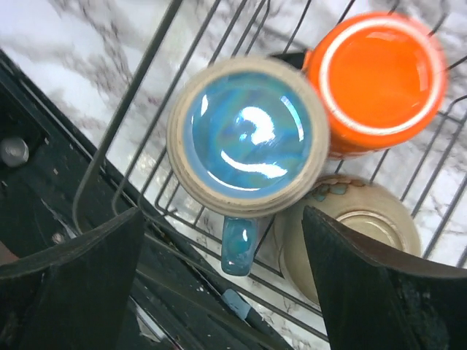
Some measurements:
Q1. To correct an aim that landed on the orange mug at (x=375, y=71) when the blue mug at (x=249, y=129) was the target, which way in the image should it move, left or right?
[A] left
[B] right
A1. A

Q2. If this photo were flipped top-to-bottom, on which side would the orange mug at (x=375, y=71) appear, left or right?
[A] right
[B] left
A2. A

